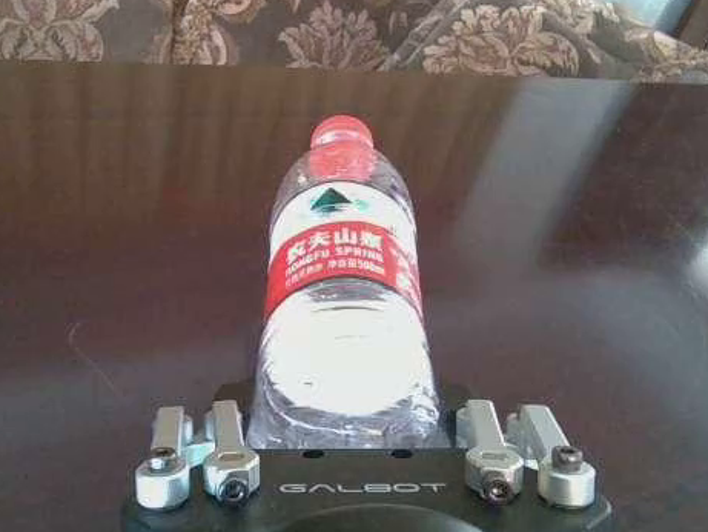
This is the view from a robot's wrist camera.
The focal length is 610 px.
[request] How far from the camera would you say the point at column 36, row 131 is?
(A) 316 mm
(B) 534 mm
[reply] A
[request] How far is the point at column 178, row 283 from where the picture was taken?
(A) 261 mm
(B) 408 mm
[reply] A
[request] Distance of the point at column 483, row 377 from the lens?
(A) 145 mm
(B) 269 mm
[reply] B
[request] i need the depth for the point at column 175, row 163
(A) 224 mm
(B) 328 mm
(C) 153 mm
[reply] B
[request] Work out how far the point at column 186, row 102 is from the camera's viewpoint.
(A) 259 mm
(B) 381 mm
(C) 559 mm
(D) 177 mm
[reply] B
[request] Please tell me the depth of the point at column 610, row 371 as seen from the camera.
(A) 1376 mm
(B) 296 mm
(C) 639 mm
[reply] B
